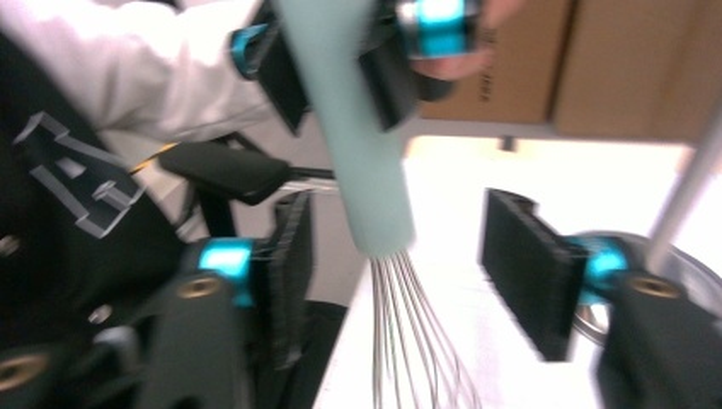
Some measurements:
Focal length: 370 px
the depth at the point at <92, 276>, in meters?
0.376 m from the camera.
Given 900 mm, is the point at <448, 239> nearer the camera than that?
Yes.
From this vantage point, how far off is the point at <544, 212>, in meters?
Depth: 0.423 m.
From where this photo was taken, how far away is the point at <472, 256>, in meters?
It's roughly 0.378 m from the lens.
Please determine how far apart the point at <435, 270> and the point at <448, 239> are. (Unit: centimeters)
Roughly 4.9 cm in a straight line.
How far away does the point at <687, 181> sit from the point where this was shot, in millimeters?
Estimated at 247 mm.
